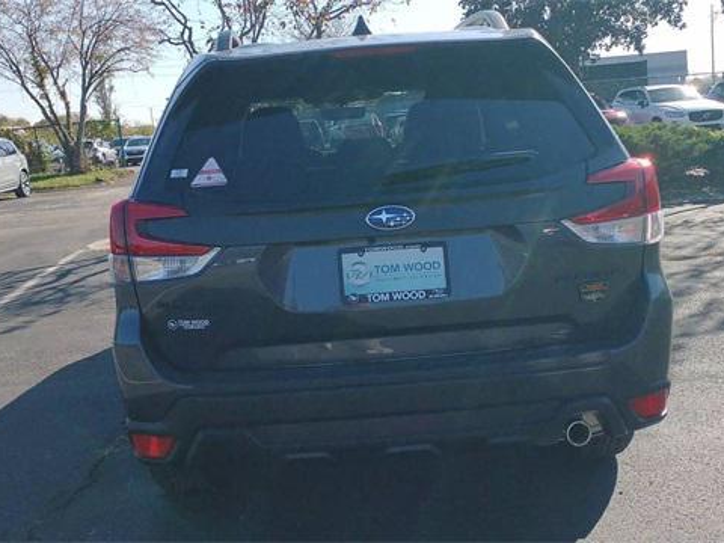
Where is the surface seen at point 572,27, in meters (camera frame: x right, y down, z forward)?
(9.24, -10.69, 44.06)

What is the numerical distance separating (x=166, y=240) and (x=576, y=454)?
7.06ft

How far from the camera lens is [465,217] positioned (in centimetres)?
351

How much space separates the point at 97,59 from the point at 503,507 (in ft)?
109

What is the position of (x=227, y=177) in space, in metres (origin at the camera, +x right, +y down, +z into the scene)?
(-0.48, -0.34, 3.61)

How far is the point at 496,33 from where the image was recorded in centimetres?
396

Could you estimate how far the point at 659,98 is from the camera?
3018 centimetres

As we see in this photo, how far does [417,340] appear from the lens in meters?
3.56

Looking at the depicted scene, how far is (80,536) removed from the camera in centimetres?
416

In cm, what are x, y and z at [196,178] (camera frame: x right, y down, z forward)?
(-59, -33, 362)

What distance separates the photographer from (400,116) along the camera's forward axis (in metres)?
4.00

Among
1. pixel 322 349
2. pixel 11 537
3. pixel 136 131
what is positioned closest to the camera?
pixel 322 349

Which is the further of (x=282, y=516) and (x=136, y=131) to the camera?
(x=136, y=131)

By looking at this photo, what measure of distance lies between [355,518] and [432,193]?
1.50 m

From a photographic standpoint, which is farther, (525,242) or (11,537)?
(11,537)

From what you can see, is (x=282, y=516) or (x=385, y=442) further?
(x=282, y=516)

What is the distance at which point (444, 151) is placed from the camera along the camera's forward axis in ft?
12.1

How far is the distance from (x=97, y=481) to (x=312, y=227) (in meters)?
2.04

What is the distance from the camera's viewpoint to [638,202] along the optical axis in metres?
3.69

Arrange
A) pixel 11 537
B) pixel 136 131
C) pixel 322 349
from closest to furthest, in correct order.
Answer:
pixel 322 349 < pixel 11 537 < pixel 136 131

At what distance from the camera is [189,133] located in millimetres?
3710

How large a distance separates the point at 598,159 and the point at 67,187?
2847 centimetres

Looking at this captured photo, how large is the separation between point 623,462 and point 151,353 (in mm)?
2318
